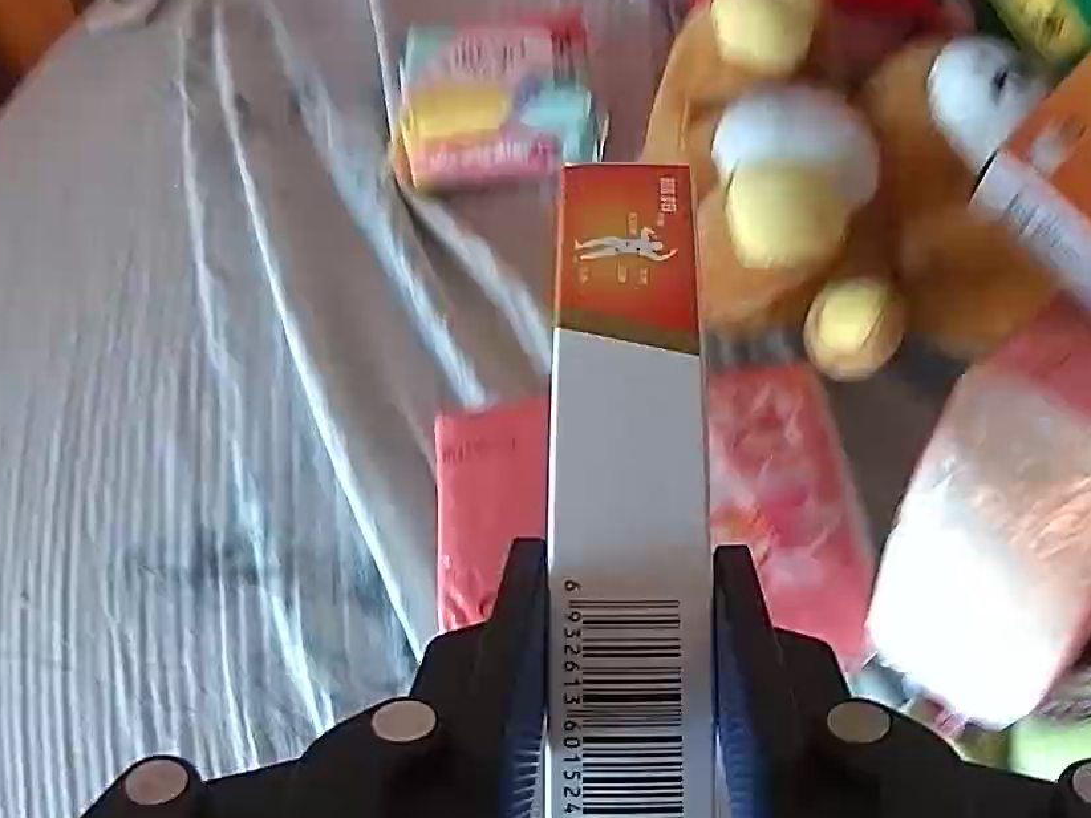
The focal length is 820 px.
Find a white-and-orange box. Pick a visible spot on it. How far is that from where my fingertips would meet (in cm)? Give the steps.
Where the fingertips would meet: at (618, 567), depth: about 13.1 cm
White-and-orange box: at (628, 704), depth: about 9.6 cm
Forward = object depth - fingertip depth = 9.6 - 13.1 = -3.5 cm
Right of the fingertips: about 0.1 cm
Down from the fingertips: about 0.9 cm
Total distance = sqrt(forward^2 + right^2 + down^2) = sqrt((-3.5)^2 + 0.1^2 + 0.9^2) = 3.6 cm
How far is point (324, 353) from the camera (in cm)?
28.1
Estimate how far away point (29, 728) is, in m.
0.212
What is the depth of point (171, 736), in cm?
21.4
